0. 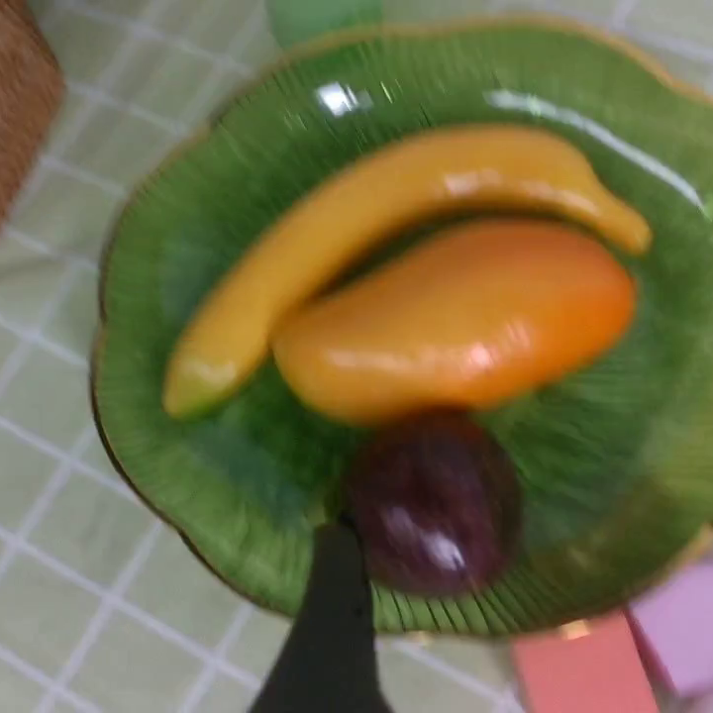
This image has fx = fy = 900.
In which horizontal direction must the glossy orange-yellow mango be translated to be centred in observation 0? left
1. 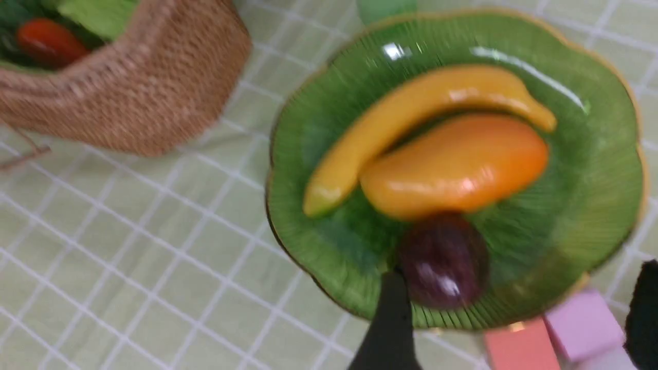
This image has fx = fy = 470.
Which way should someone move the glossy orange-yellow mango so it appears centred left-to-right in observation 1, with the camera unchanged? left
